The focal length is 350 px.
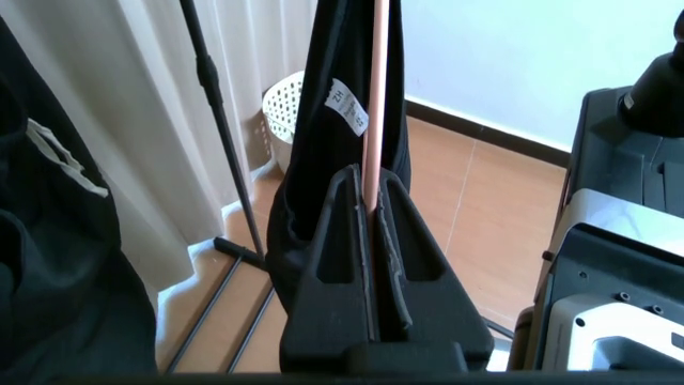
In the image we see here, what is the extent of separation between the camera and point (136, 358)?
476 millimetres

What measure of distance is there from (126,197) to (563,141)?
1689 millimetres

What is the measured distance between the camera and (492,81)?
1.47 m

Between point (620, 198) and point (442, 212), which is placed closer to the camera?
point (620, 198)

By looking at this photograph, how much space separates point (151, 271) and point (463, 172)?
4.220 feet

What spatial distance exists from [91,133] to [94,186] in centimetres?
36.4

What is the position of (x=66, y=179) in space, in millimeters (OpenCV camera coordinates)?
(-317, -16, 399)

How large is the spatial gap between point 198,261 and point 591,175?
3.945ft

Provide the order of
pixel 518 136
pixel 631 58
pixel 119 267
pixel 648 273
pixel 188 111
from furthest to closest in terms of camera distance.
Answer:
1. pixel 518 136
2. pixel 631 58
3. pixel 188 111
4. pixel 119 267
5. pixel 648 273

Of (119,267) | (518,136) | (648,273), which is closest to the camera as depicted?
(648,273)

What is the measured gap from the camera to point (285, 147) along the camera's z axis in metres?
1.27

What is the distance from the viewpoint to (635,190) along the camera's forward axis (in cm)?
37.7

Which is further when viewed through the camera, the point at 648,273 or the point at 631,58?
the point at 631,58

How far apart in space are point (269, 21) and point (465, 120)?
1.02 meters

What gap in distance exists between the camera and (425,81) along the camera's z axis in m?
1.64

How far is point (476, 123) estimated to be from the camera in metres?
1.62

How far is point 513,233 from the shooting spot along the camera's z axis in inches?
54.46

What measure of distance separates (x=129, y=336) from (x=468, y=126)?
1.57 metres

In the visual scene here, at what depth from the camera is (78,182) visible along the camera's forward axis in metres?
0.41

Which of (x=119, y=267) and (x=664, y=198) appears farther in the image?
(x=119, y=267)

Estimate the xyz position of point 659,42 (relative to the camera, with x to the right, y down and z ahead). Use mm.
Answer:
(1057, -495, 1126)

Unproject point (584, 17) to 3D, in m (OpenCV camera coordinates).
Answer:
(0.833, -0.594, 1.159)

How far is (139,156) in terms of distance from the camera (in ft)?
2.72
